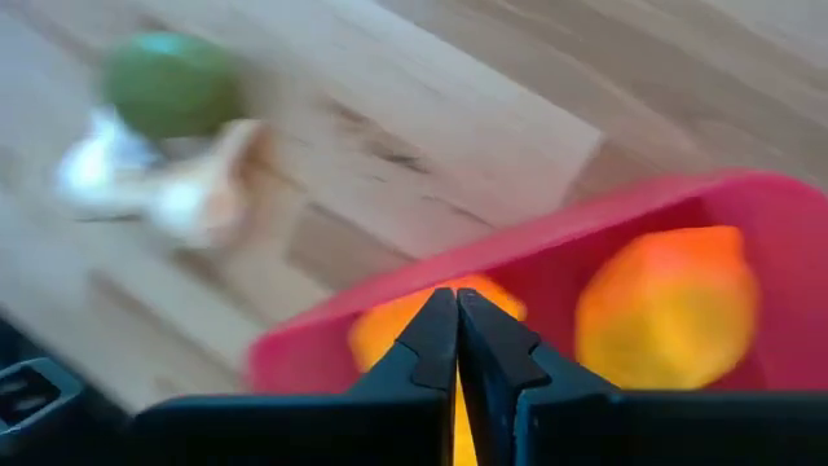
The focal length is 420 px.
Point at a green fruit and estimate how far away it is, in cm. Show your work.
Position in the image: (171, 84)
Opposite edges: (104, 89), (235, 79)
Apparent size = √((235 − 104)² + (89 − 79)²) = 131 px
True size ≈ 5.4 cm
Depth = focal length × true size ÷ apparent size = 420 × 5.4 ÷ 131 = 17.3 cm
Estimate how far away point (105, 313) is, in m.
0.28
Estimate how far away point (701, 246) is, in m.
0.13
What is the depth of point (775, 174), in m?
0.15
